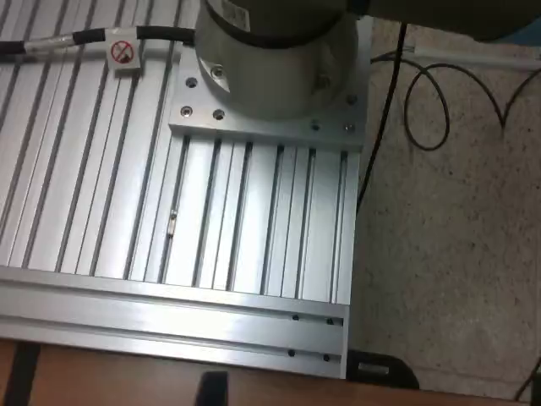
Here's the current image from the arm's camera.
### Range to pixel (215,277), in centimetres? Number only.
44.9

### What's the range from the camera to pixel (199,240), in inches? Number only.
18.1

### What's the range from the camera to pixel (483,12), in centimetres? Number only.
25.4

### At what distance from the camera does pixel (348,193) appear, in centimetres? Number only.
47.6

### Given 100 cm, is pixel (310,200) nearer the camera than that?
yes

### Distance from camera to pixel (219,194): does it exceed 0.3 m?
yes

